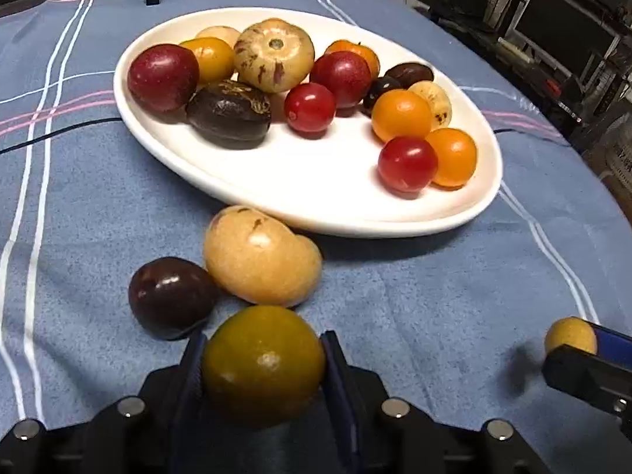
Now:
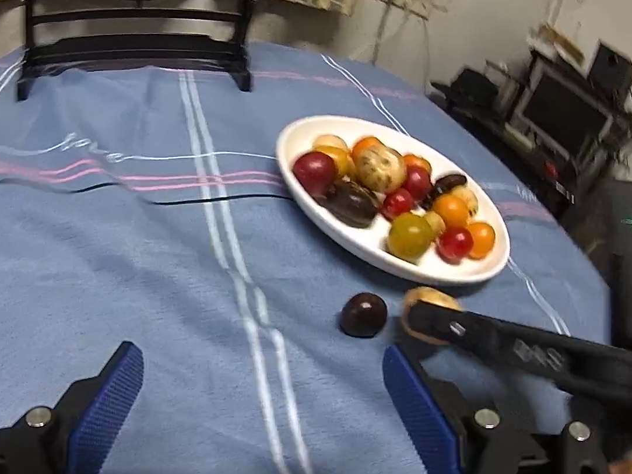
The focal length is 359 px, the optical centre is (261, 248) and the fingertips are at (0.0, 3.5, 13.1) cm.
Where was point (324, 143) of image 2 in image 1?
[198, 37]
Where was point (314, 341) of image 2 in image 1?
[87, 352]
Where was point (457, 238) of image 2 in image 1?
[409, 155]
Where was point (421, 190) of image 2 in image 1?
[352, 87]
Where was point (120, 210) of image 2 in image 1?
out of view
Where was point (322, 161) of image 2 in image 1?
[170, 56]
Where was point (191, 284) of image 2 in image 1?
out of view
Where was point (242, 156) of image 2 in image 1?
[98, 76]
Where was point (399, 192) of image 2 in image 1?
[309, 89]
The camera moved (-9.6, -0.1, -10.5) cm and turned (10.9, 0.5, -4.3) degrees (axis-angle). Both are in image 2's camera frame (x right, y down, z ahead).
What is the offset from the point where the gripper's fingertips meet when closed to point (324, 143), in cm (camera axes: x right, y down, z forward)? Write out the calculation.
In image 1: (198, 37)
Lens distortion: large, but it mostly cancels out here
Without the rotation = (198, 37) rotated by (-10.9, -0.5, 4.3) degrees = (213, 117)
Shift in x = 213 - 324 = -111 px
Pixels from centre = 213 - 261 = -48 px
Depth = (focal length · move right - pixels from centre · move ahead) / shift = (359 · (-9.6) - (-48) · (-10.5)) / (-111) = (-3446.4 - 504) / (-111) = -3950.4 / (-111) = 35.6 cm
Right of the camera ≈ 6.5 cm
Down from the camera ≈ -10.8 cm
From the fingertips = (right, down, depth) - fingertips = (6.5, -10.8, 35.6) - (0.0, 3.5, 13.1) = (6.5, -14.3, 22.5) cm
Between the fingers? no
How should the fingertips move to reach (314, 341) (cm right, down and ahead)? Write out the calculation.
In image 1: (87, 352)
Lens distortion: large, but it mostly cancels out here
Without the rotation = (87, 352) rotated by (-10.9, -0.5, 4.3) degrees = (59, 417)
Shift in x = 59 - 314 = -255 px
Pixels from centre = 59 - 261 = -202 px
Depth = (focal length · move right - pixels from centre · move ahead) / shift = (359 · (-9.6) - (-202) · (-10.5)) / (-255) = (-3446.4 - 2121) / (-255) = -5567.4 / (-255) = 21.8 cm
Right of the camera ≈ 3.3 cm
Down from the camera ≈ 5.9 cm
From the fingertips = (right, down, depth) - fingertips = (3.3, 5.9, 21.8) - (0.0, 3.5, 13.1) = (3.3, 2.4, 8.7) cm
Between the fingers? no
